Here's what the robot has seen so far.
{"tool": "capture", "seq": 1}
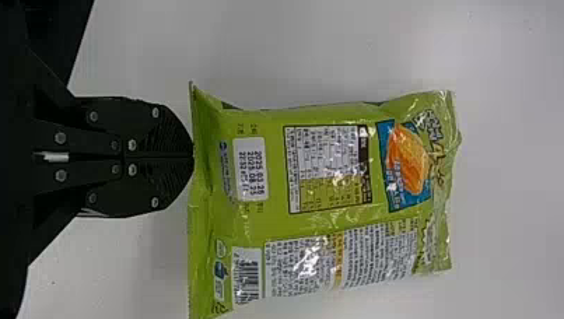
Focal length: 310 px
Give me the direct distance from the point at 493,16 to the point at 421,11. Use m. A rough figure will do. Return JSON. {"estimate_m": 0.09}
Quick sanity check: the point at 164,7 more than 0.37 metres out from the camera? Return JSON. {"estimate": false}
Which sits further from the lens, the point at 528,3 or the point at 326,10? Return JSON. {"estimate": "point at 528,3"}
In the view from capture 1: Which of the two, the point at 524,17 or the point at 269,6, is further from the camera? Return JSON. {"estimate": "point at 524,17"}
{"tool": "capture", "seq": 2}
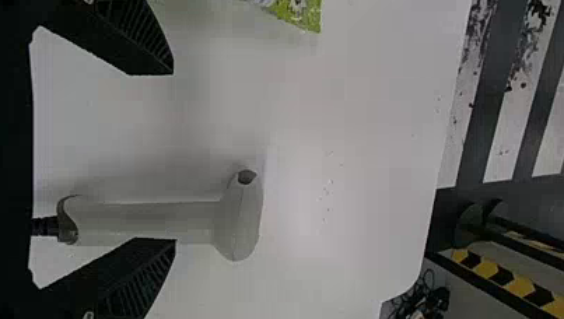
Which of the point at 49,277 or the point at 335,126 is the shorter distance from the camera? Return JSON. {"estimate": "point at 49,277"}
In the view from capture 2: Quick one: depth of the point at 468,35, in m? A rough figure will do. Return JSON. {"estimate_m": 1.58}
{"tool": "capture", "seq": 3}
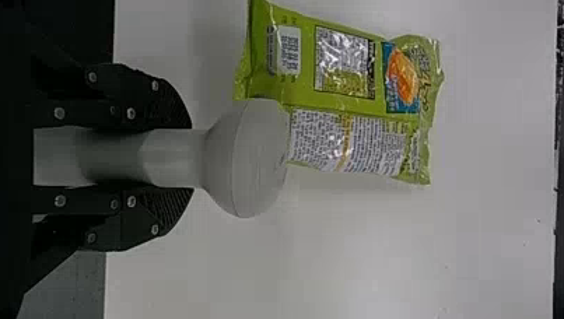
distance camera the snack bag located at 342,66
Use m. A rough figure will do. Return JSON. {"estimate_m": 0.27}
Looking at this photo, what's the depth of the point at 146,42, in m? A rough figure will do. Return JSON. {"estimate_m": 0.26}
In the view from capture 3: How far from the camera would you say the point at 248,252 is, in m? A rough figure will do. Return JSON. {"estimate_m": 0.30}
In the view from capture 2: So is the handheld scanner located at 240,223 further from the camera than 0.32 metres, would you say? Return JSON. {"estimate": false}
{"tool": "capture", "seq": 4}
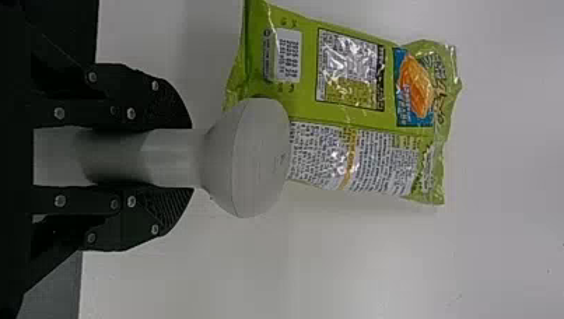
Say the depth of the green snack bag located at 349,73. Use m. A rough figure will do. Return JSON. {"estimate_m": 0.24}
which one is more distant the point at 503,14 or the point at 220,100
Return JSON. {"estimate": "point at 503,14"}
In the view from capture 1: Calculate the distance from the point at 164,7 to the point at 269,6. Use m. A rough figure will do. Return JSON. {"estimate_m": 0.09}
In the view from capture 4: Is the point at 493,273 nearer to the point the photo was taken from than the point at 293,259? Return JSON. {"estimate": false}
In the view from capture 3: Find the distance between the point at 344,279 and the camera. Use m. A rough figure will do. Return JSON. {"estimate_m": 0.34}
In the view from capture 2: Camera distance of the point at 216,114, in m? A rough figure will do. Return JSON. {"estimate_m": 0.28}
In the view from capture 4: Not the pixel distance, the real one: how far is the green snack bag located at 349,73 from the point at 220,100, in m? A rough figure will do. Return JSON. {"estimate_m": 0.11}
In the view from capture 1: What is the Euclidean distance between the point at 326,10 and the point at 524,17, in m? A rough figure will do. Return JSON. {"estimate_m": 0.24}
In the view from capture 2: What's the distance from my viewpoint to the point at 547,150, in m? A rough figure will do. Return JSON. {"estimate_m": 2.43}
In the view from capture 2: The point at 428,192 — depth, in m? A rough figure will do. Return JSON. {"estimate_m": 0.47}
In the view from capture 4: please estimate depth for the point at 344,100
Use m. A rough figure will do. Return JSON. {"estimate_m": 0.24}
